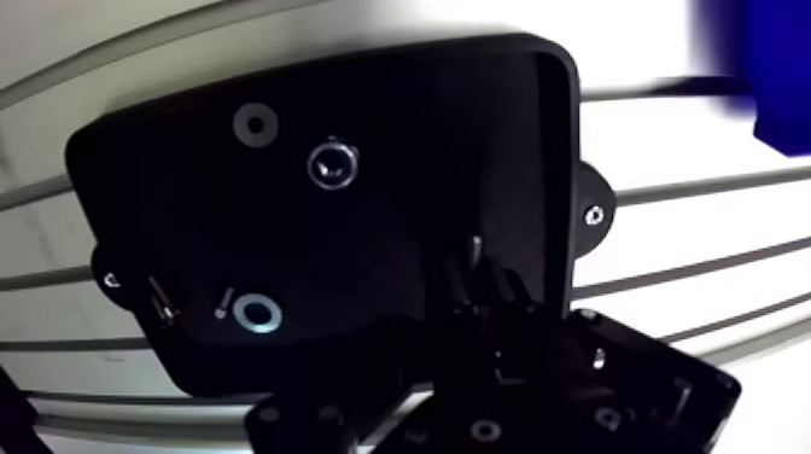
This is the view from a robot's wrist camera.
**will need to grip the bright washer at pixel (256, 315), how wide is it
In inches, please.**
Probably around 1 in.

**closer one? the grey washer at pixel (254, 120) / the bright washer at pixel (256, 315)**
The grey washer sits closer.

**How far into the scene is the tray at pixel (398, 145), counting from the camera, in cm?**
About 17 cm.

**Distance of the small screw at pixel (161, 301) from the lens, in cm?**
Depth: 20 cm.

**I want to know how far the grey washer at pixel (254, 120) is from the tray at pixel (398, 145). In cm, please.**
Close to 5 cm.

